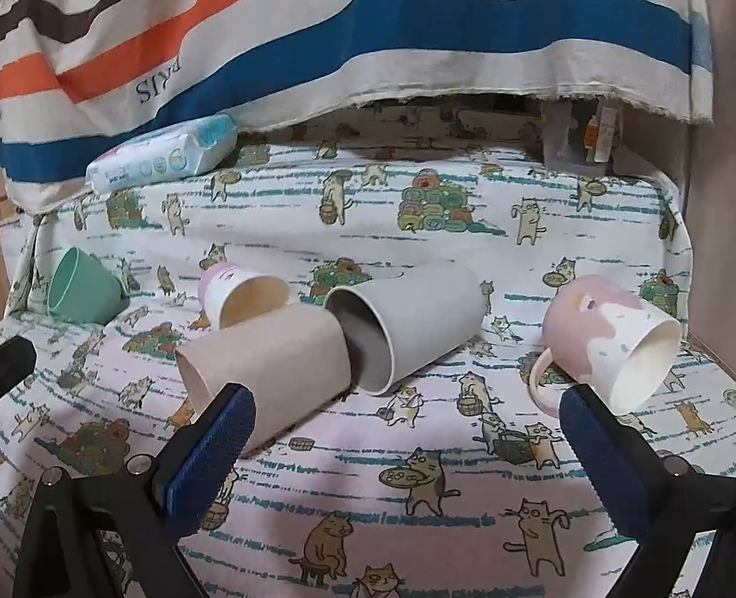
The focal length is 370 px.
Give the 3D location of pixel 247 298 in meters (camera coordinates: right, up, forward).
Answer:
(-0.103, 0.000, 0.302)

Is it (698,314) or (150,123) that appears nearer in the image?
(698,314)

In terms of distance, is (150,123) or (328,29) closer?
(328,29)

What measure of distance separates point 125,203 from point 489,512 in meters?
0.496

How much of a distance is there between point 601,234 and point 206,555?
1.441 feet

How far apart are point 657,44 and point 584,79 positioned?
0.331 feet

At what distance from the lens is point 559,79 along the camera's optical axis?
0.812 ft

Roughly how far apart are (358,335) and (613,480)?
250mm

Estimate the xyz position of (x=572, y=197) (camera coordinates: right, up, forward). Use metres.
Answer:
(0.209, 0.104, 0.326)

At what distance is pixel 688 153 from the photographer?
277 mm

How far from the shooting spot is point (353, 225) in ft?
1.181

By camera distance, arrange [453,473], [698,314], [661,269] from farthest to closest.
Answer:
[661,269] → [698,314] → [453,473]

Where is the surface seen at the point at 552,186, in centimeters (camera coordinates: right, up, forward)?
(18.4, 11.3, 32.4)

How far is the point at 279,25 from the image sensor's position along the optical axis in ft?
1.042

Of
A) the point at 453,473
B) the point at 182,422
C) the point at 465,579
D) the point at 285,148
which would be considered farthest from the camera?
the point at 285,148

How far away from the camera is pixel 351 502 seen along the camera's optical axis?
0.181 meters

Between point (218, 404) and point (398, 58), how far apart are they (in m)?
0.305

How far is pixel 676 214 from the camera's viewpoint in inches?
11.35

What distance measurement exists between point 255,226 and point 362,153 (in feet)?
0.507

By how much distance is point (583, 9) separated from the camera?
0.647 ft

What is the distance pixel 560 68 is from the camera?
239 millimetres

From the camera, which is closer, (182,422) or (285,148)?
(182,422)

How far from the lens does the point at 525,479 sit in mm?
185
